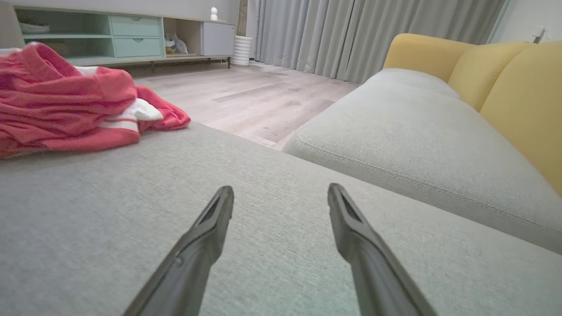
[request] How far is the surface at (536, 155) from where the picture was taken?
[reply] 2.0 feet.
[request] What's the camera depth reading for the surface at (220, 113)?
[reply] 5.1 feet.
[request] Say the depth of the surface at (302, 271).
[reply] 0.5 feet.
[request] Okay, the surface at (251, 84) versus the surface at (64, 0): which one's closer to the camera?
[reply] The surface at (64, 0).
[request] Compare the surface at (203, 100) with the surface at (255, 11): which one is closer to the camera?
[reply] The surface at (203, 100).
